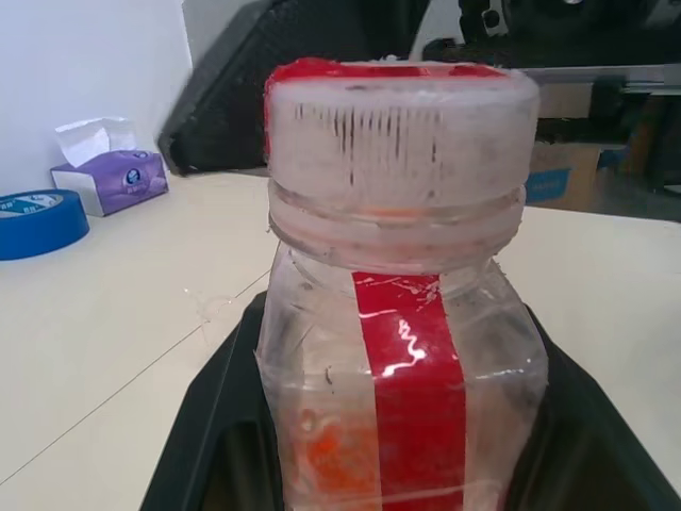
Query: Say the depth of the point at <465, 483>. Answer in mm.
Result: 61
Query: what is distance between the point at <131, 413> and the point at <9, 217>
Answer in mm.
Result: 331
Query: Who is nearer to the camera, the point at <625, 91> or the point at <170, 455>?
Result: point at <170, 455>
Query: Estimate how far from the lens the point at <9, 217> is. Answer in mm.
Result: 450
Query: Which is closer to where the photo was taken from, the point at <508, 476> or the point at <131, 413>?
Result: point at <508, 476>
